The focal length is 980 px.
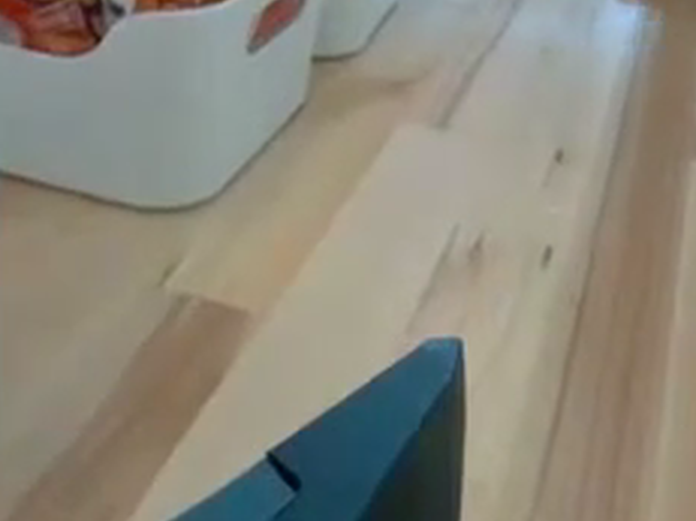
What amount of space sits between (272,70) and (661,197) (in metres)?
0.172

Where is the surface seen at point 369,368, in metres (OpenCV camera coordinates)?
(0.008, 0.034, 0.313)

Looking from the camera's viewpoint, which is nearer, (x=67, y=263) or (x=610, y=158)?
(x=67, y=263)

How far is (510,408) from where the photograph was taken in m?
0.301

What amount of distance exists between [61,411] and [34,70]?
0.124 metres

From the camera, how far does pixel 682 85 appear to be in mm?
506

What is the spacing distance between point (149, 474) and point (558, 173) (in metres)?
0.224

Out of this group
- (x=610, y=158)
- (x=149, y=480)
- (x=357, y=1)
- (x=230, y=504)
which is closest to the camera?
(x=230, y=504)

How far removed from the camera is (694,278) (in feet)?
1.185

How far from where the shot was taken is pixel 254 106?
1.280 ft

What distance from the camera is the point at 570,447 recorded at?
0.289m

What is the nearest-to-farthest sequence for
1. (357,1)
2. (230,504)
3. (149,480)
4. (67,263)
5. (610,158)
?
(230,504) → (149,480) → (67,263) → (610,158) → (357,1)

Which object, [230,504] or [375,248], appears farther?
[375,248]

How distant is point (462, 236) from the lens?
376 mm

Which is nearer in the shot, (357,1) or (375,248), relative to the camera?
(375,248)

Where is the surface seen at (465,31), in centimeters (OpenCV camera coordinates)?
(6.7, -13.0, 54.5)

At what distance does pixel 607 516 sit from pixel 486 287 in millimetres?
107

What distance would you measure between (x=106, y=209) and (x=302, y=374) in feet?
0.372

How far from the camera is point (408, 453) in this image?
0.254 ft

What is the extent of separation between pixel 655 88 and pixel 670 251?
157mm

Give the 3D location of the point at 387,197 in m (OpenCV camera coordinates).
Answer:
(0.017, -0.026, 0.395)

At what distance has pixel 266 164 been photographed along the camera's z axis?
41.2 cm

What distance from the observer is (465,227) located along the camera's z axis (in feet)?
1.255
